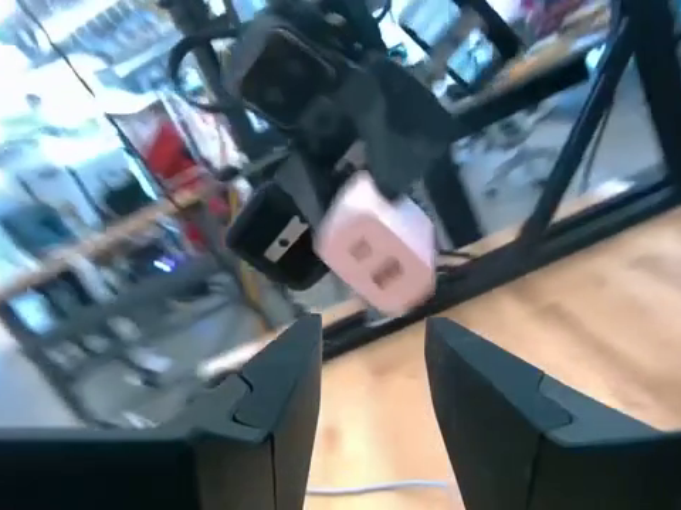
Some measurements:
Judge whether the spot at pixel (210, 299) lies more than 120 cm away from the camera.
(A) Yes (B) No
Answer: (A) Yes
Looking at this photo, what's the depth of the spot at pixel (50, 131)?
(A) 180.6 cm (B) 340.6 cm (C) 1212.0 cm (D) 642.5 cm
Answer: (B) 340.6 cm
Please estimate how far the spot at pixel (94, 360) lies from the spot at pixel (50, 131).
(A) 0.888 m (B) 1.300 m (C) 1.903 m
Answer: (C) 1.903 m
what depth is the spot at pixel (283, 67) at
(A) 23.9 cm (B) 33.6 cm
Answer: (A) 23.9 cm
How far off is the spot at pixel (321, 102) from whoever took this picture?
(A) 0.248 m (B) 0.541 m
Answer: (A) 0.248 m
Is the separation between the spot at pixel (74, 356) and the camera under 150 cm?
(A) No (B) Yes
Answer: (A) No
